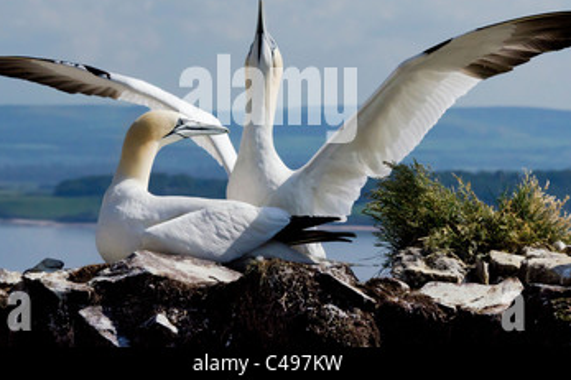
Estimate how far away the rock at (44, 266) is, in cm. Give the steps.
Edge pixels: (25, 270), (63, 268)
Physical size ≈ 31.9 cm
Size in pixels = √((63 − 25)² + (270 − 268)²) = 38 px
Focal length ≈ 1190 px
Distance from the camera = focal length × physical size / size in pixels = 1190 × 31.9 / 38 = 999.0 cm
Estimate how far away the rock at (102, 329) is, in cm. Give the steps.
Edge pixels: (86, 306), (120, 347)
Physical size ≈ 37.7 cm
Size in pixels = √((120 − 86)² + (347 − 306)²) = 53 px
Distance from the camera = focal length × physical size / size in pixels = 1190 × 37.7 / 53 = 846.5 cm
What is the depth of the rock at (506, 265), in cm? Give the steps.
Edge pixels: (488, 265), (525, 265)
Physical size ≈ 31.8 cm
Size in pixels = 525 − 488 = 37 px
Distance from the camera = focal length × physical size / size in pixels = 1190 × 31.8 / 37 = 1022.8 cm
